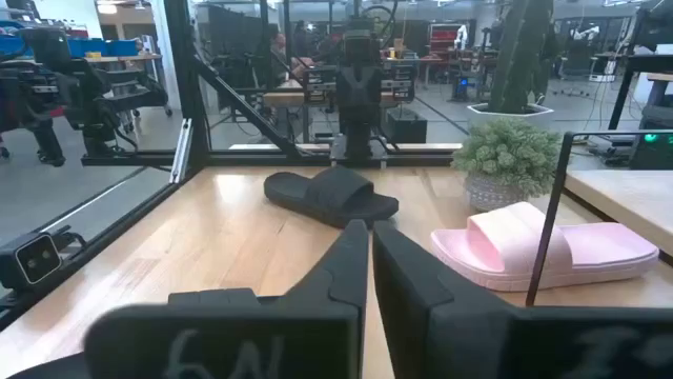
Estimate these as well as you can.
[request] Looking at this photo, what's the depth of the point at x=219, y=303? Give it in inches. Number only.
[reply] 10.6
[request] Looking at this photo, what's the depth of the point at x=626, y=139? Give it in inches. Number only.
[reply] 123.8
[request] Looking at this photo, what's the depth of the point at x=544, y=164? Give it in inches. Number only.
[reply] 18.2
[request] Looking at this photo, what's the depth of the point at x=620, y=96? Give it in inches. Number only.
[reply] 132.5
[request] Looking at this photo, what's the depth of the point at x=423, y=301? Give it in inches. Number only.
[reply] 2.4
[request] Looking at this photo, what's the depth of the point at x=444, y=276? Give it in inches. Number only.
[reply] 2.8
